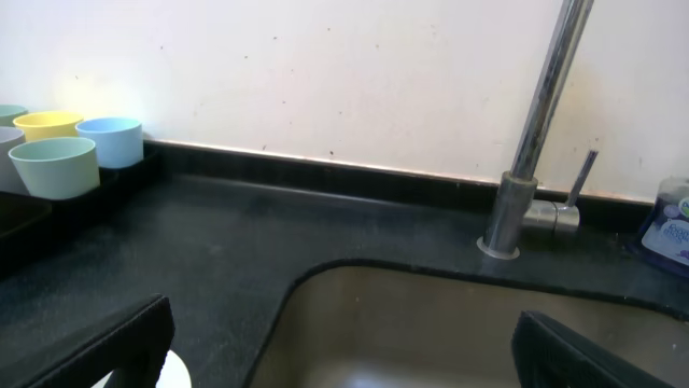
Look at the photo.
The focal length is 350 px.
Input: How far should the end effector advance along its axis to be level with the faucet @ (537, 141) in centimetres? Answer in JSON.
Output: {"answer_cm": 26.5}
Input: I'm aiming for the faucet @ (537, 141): left or right from here? Answer in JSON.
Output: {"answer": "right"}
